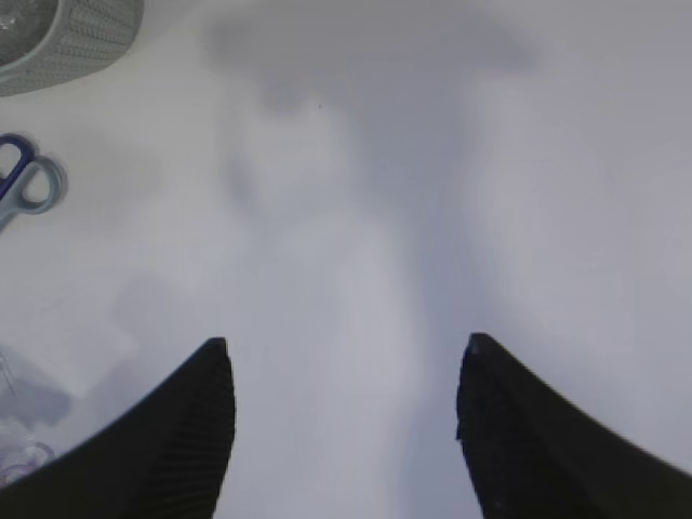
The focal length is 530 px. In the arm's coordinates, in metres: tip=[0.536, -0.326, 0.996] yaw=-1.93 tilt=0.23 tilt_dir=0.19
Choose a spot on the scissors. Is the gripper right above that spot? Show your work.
Scissors: pixel (29, 164)
Where the gripper would land: (377, 208)
Error right in the image ≈ -0.207 m
Error up in the image ≈ 0.023 m
Image right, in the arm's axes = (cos(yaw), sin(yaw)) = (cos(-1.93), sin(-1.93)) = (-0.352, -0.936)
Image up, in the arm's axes = (-sin(yaw), cos(yaw)) = (0.936, -0.352)
Move = error right × image right + error up × image up = -0.207 × (-0.352, -0.936) + 0.023 × (0.936, -0.352) = (0.094, 0.186) m
Goal = tip + move = (0.536, -0.326) + (0.094, 0.186) = (0.630, -0.140) m
Length of the move = √(0.094² + 0.186²) = 0.208 m
Lined up (within 0.02 m)? 0.208 ≥ 0.02, so no
